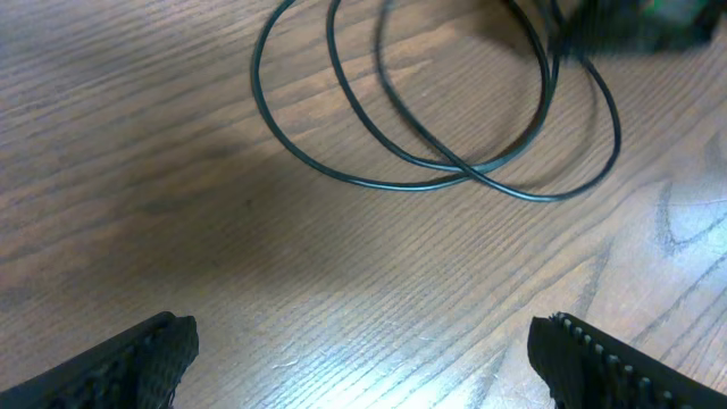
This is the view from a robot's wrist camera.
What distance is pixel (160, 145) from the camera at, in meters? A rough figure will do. Approximately 0.21 meters.
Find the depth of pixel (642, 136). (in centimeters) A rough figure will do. Approximately 30 centimeters.
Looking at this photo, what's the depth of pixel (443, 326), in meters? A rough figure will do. Approximately 0.22 meters.
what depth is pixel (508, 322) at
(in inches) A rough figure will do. Approximately 9 inches.
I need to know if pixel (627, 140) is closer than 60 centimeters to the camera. Yes.
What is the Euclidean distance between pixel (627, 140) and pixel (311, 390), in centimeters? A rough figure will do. Approximately 30 centimeters.
